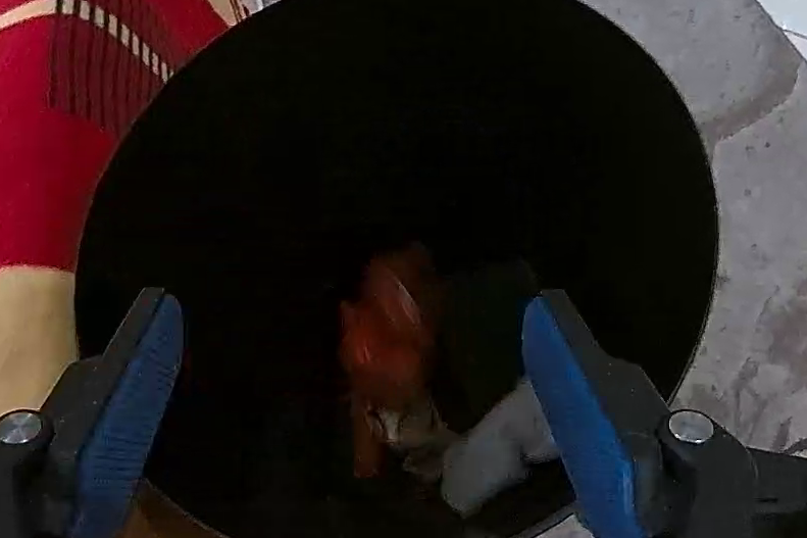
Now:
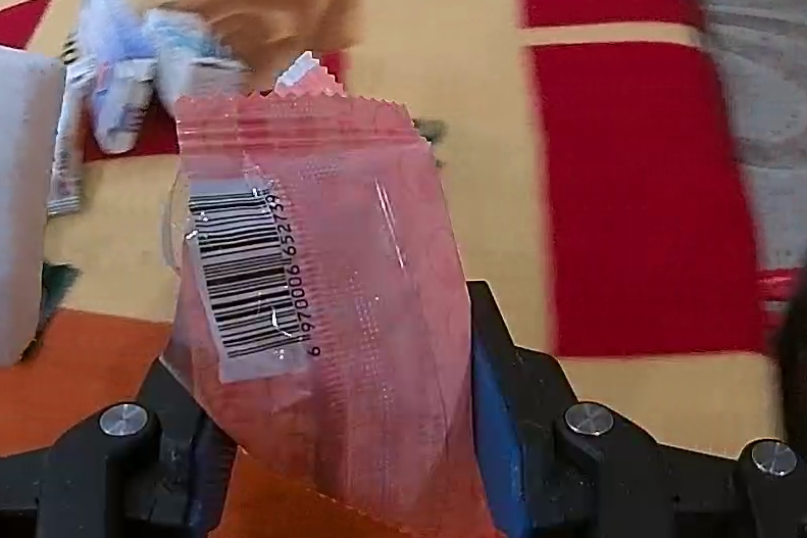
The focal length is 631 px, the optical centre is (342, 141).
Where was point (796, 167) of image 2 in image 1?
hidden
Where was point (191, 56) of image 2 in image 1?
out of view
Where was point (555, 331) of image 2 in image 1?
out of view
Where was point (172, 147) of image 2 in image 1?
out of view
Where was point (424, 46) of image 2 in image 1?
out of view
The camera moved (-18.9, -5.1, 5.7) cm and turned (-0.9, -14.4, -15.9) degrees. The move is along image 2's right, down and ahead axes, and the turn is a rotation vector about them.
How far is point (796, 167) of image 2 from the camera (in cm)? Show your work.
Match in image 1: hidden, so can't triangulate
Estimated depth ≈ 64.2 cm
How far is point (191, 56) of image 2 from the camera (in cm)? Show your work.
Match in image 1: out of view, so can't triangulate
Estimated depth ≈ 26.9 cm
